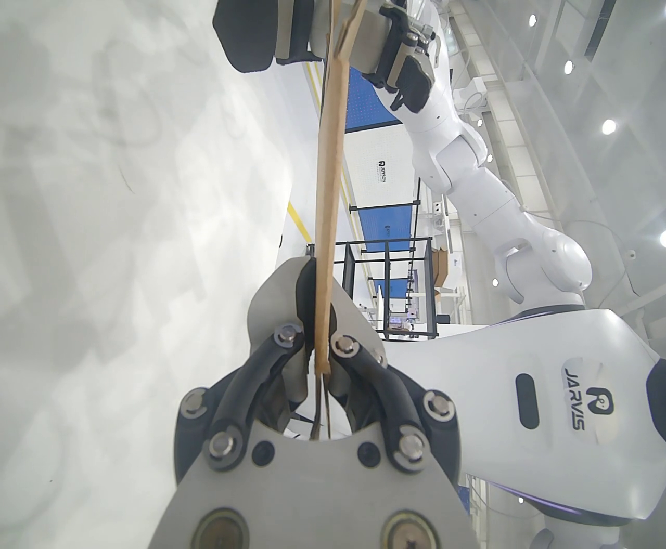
Estimate the camera's range to pixel 220,227. Answer in a sentence.
The distance from the camera to pixel 220,227 is 33.6 cm.
Give me the range from the camera to pixel 99,501. Answer in a sentence.
The distance between the lens and pixel 99,501 is 17.1 cm.
How far does pixel 376,160 lie from the point of view of this shot? Answer in a sentence.
From the viewpoint of this photo, pixel 376,160 is 333.3 cm away.
Please determine whether pixel 178,305 is closer to the camera than pixel 508,36.
yes
Which object has the greater depth, pixel 507,85 or pixel 96,142? Answer in a sentence.
In this photo, of pixel 507,85 and pixel 96,142, the more distant one is pixel 507,85.
